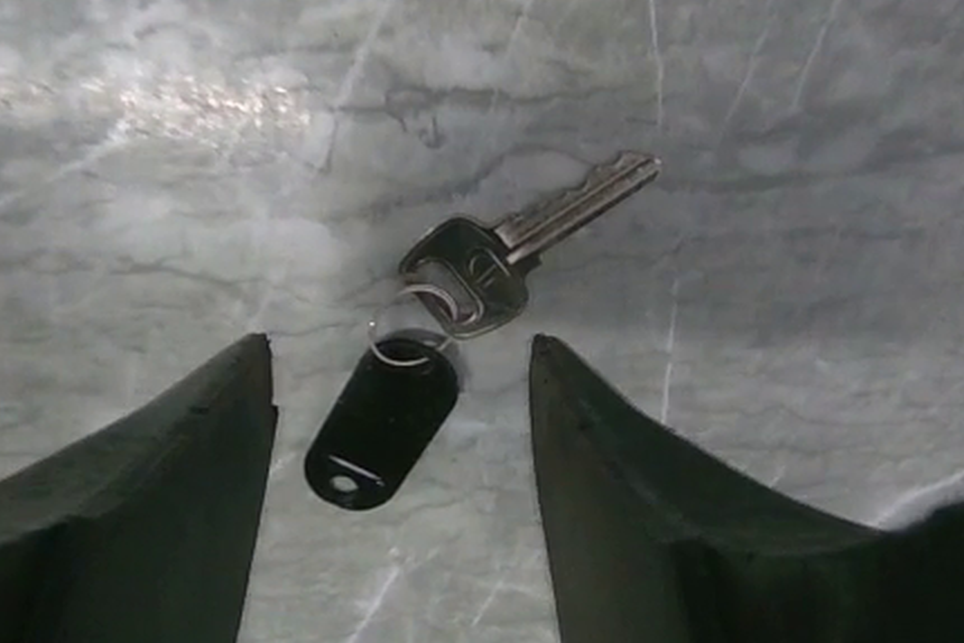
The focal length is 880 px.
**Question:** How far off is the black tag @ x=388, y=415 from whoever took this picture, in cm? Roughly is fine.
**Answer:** The depth of the black tag @ x=388, y=415 is 19 centimetres.

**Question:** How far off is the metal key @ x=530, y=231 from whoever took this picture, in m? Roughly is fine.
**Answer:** The camera is separated from the metal key @ x=530, y=231 by 0.17 metres.

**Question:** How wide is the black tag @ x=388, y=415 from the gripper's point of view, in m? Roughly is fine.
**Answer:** The span of the black tag @ x=388, y=415 from edge to edge is 0.02 metres.

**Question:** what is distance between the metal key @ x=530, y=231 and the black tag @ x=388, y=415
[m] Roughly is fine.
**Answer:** The metal key @ x=530, y=231 and the black tag @ x=388, y=415 are 0.05 metres apart.

